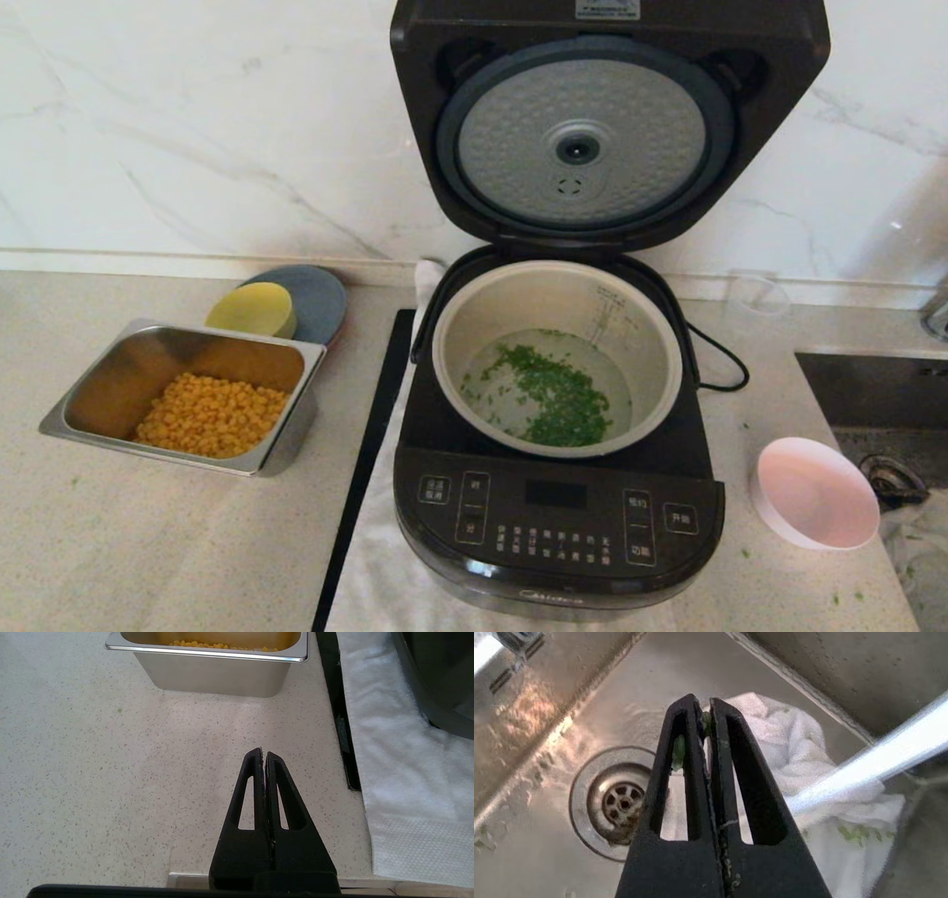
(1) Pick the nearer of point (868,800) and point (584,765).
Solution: Point (584,765)
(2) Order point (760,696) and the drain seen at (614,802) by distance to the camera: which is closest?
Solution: The drain seen at (614,802)
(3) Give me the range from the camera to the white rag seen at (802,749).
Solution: ~509 mm
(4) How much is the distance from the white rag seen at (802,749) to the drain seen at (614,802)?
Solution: ~221 mm
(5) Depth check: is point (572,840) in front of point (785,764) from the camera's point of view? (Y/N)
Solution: Y
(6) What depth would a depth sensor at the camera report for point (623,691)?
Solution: ~470 mm
